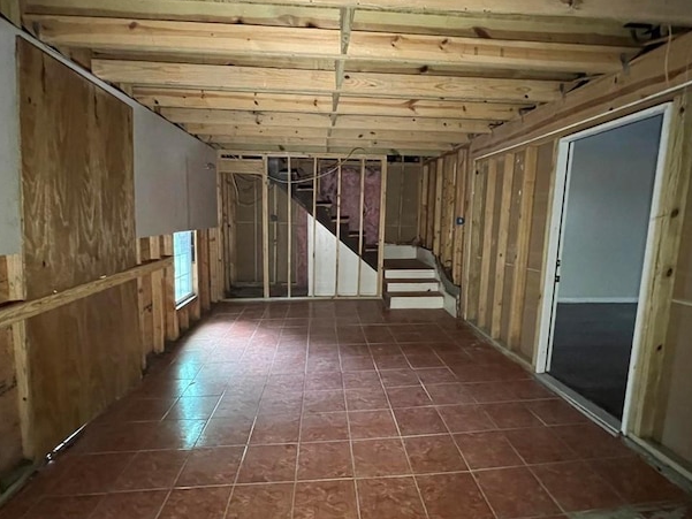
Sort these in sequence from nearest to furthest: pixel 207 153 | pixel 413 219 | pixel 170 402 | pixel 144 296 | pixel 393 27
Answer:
1. pixel 393 27
2. pixel 170 402
3. pixel 144 296
4. pixel 207 153
5. pixel 413 219

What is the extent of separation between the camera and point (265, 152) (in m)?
5.64

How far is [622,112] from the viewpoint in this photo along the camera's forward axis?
238 cm

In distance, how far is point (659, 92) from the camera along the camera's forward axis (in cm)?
210

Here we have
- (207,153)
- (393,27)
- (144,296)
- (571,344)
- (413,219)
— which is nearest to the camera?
(393,27)

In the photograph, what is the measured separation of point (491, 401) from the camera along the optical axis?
9.09ft

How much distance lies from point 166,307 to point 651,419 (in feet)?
13.5

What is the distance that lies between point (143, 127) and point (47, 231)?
1484 mm

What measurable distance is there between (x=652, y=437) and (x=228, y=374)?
10.0 ft

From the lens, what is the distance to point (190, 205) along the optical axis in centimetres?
420

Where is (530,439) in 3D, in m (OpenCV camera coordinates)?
(1.17, 1.14, 2.30)

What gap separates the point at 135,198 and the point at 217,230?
262cm

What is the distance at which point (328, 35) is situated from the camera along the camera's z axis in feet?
6.83

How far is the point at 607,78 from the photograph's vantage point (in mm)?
2482

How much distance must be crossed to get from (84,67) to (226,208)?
12.3ft

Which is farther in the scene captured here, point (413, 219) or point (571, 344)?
point (413, 219)

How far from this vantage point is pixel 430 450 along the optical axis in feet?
7.10

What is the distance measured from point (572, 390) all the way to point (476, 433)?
1.13m

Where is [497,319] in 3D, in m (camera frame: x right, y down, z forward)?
(1.66, 0.66, 3.98)

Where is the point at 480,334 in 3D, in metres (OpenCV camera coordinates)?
(1.59, 0.89, 4.30)

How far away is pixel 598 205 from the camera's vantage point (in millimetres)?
5624

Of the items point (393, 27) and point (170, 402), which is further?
point (170, 402)

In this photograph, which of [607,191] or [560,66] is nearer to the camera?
[560,66]
